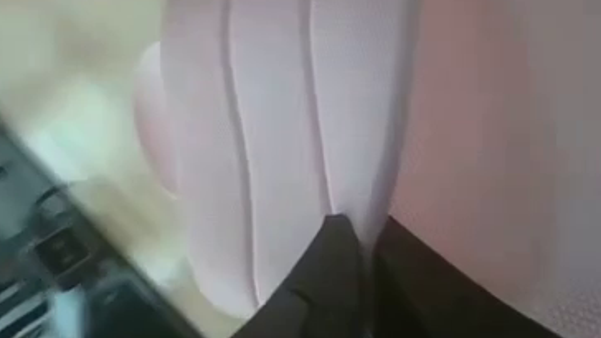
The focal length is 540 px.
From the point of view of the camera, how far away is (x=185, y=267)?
42.1cm

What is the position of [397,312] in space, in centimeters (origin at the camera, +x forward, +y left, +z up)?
(7.9, -1.4, -2.1)

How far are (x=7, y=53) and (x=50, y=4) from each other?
0.14 m

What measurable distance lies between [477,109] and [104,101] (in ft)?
0.98

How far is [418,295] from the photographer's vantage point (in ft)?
0.23

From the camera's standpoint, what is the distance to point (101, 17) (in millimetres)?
314

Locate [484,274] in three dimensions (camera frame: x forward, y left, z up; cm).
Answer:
(13.8, -4.8, -2.7)

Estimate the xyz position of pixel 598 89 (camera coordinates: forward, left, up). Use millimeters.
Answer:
(127, -73, 19)

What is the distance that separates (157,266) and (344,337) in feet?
1.42

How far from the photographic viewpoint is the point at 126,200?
0.44 metres

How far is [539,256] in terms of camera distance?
0.453 feet

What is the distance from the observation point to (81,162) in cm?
47.0

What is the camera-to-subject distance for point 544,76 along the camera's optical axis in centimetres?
13.2

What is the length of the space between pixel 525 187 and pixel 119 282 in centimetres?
46.1

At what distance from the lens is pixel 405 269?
0.254ft

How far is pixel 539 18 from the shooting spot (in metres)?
0.13
